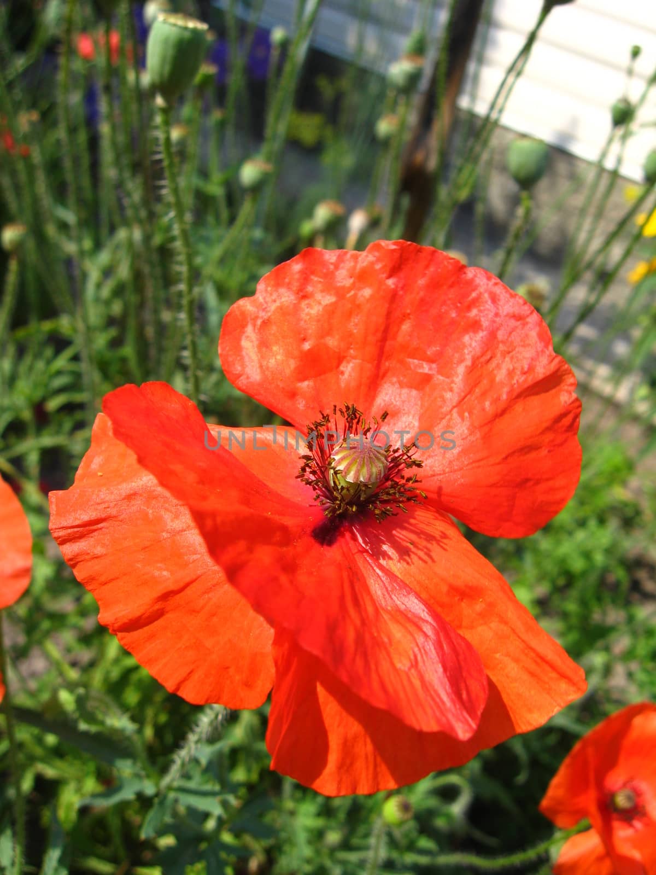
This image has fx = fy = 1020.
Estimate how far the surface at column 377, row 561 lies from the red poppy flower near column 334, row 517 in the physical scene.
The distance of the red poppy flower near column 334, row 517 from the surface at column 377, row 561 is about 1.2 cm.
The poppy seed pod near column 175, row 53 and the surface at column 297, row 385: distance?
The estimated distance from the surface at column 297, row 385 to the poppy seed pod near column 175, row 53 is 6.8 cm.
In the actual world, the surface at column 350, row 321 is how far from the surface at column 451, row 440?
A straight line from the surface at column 350, row 321 to the surface at column 451, row 440 would be 2.8 cm long.
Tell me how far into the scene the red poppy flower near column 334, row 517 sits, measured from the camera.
The z-distance from the camera to the red poppy flower near column 334, row 517 is 18.5 cm.
